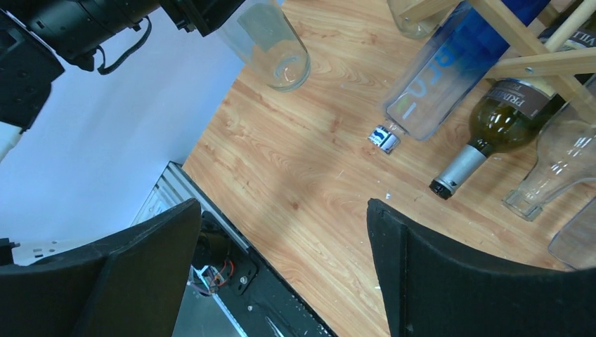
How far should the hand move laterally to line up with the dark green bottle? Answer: 24.8 cm right.
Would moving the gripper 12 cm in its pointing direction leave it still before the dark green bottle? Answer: Yes.
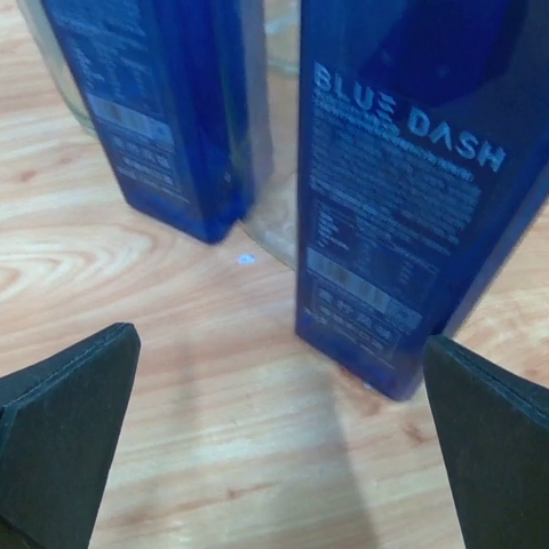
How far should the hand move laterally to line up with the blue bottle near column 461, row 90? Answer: 3.2 cm right.
